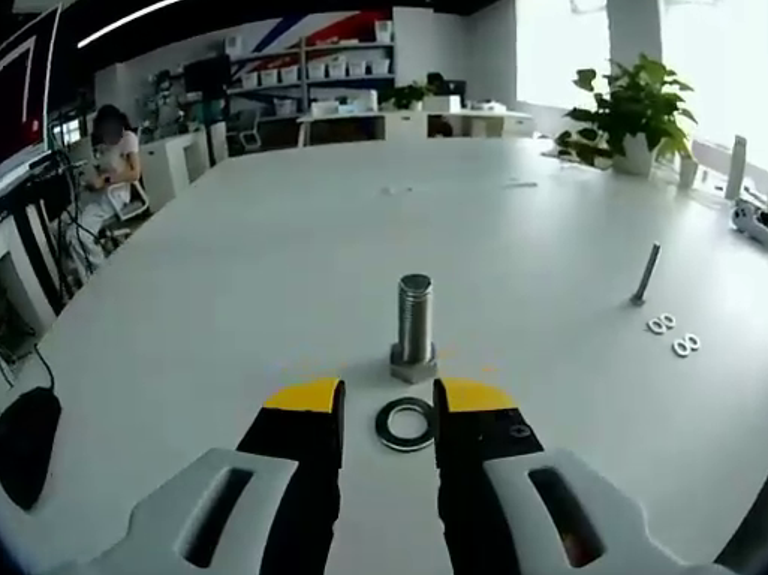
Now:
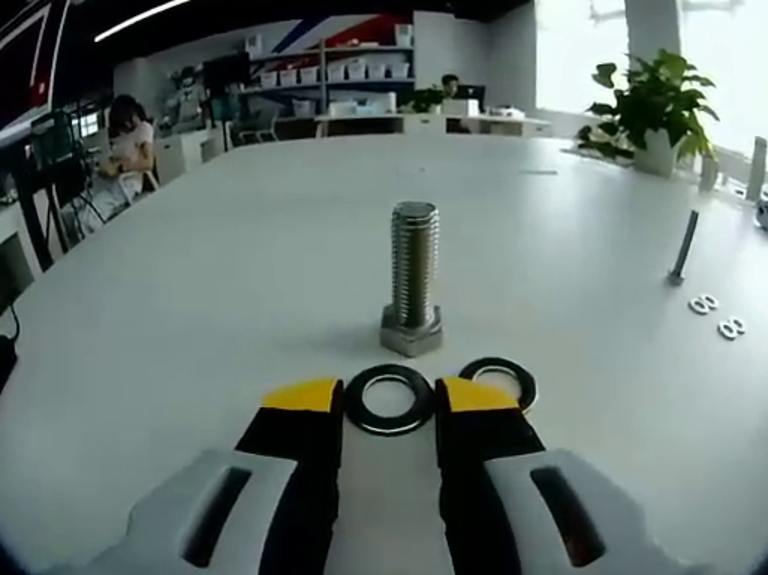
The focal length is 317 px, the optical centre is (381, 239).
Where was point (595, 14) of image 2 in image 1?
[575, 8]
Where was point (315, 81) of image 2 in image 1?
[295, 80]
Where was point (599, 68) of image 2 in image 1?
[579, 73]
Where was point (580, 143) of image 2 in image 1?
[560, 149]
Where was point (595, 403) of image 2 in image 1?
[557, 416]
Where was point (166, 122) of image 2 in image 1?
[148, 126]
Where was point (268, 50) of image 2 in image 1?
[248, 50]
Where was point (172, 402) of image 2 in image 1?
[227, 436]
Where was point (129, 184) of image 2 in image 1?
[117, 195]
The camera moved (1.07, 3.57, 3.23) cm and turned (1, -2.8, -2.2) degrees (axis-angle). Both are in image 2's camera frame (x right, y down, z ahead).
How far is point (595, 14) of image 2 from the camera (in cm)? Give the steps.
Match in image 1: (575, 8)
Lens distortion: too large to triangulate
Estimated depth ≈ 223.4 cm
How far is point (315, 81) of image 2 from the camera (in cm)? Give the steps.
Match in image 1: (295, 80)
Lens distortion: too large to triangulate
Estimated depth ≈ 533.2 cm
